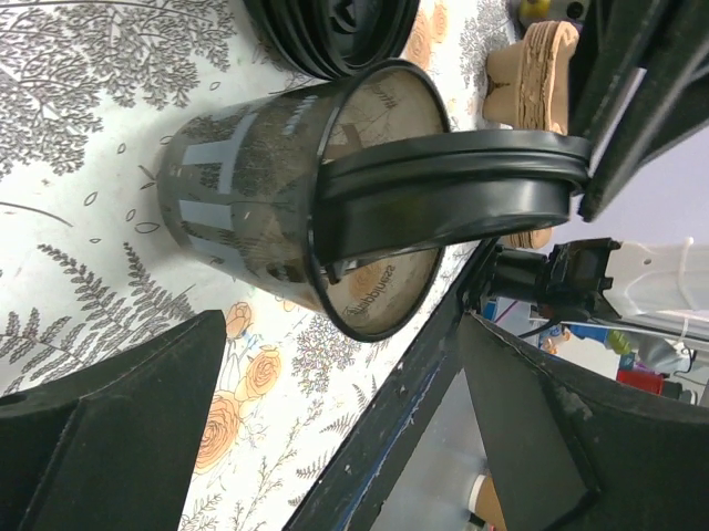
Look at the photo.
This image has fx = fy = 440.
[request] What's the as-the-crow-flies distance from the surface at (643, 261) to the surface at (310, 479)? Reply in plain English.
[reply] A string stretched from the surface at (643, 261) to the surface at (310, 479) would measure 37.0 cm.
[request] From where the camera stands, is the surface at (136, 424) or the surface at (181, 399) closer? Reply in plain English.
[reply] Between the surface at (136, 424) and the surface at (181, 399), the one that comes first in depth is the surface at (136, 424).
[request] From where this photo was taken, how far away is the surface at (643, 261)? Reply in plain English.
[reply] From the viewpoint of this photo, the surface at (643, 261) is 42.0 cm away.
[request] is the surface at (310, 479) further away than 48 cm from cam
[reply] No
[request] Of the surface at (537, 48) and the surface at (649, 170), which sits deeper in the scene? Reply in plain English.
[reply] Seen from the camera, of the surface at (537, 48) and the surface at (649, 170) the further one is the surface at (649, 170).
[request] In this photo, does the surface at (553, 68) lie less than 80 cm from the point the shot was taken from?
[reply] Yes
[request] Determine the distance from the surface at (553, 68) to the surface at (537, 48). Reply in plain English.
[reply] In the real scene, the surface at (553, 68) and the surface at (537, 48) are separated by 2.4 cm, point to point.
